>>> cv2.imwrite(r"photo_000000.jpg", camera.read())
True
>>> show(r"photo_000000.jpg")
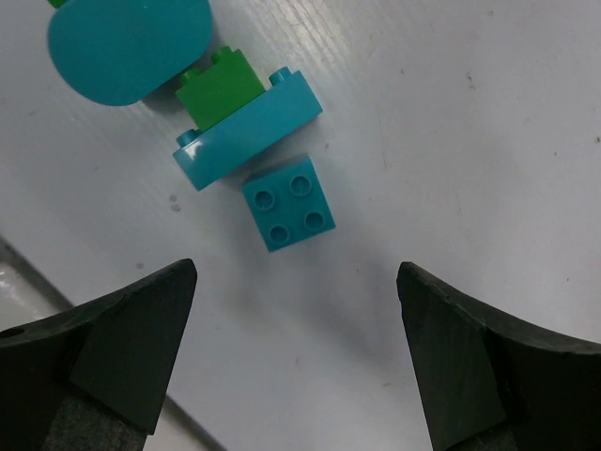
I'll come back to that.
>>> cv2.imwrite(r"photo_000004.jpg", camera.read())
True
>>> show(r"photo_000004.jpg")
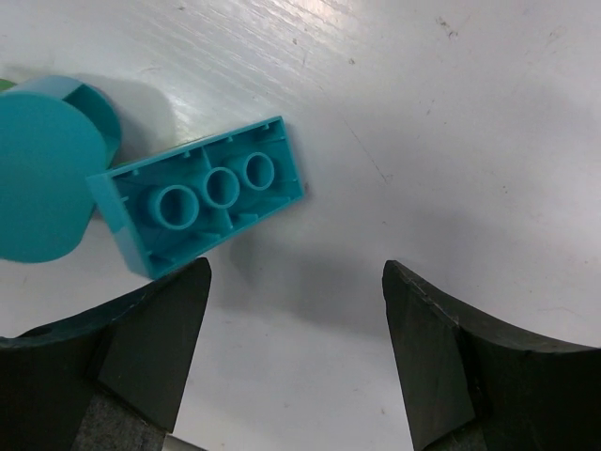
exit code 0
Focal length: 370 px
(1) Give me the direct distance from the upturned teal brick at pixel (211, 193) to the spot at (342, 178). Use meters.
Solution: 0.055 metres
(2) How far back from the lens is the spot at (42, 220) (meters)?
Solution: 0.125 metres
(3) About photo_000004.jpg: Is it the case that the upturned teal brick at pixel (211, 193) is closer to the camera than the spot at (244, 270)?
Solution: yep
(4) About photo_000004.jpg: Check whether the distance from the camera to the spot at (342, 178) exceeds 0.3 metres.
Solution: nope
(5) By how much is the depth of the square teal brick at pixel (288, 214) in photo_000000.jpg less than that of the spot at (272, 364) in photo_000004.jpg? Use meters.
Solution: 0.029 metres
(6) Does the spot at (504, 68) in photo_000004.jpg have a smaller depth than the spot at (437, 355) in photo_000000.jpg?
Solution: nope
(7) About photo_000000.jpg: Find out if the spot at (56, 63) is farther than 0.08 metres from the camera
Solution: yep
